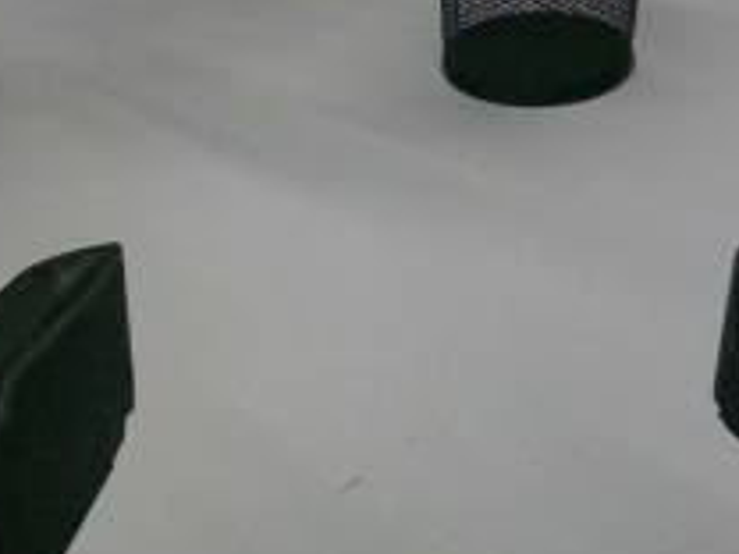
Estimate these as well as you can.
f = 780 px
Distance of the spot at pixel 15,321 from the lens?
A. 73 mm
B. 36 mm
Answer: A. 73 mm
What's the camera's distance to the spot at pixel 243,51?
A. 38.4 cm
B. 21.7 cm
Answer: A. 38.4 cm
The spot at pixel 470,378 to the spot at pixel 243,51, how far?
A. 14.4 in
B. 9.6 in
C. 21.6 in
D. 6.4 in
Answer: B. 9.6 in
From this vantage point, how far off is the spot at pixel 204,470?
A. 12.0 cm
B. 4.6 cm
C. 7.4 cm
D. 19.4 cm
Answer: D. 19.4 cm
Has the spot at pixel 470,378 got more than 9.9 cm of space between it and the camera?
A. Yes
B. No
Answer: A. Yes
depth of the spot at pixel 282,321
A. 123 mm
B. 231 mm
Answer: B. 231 mm
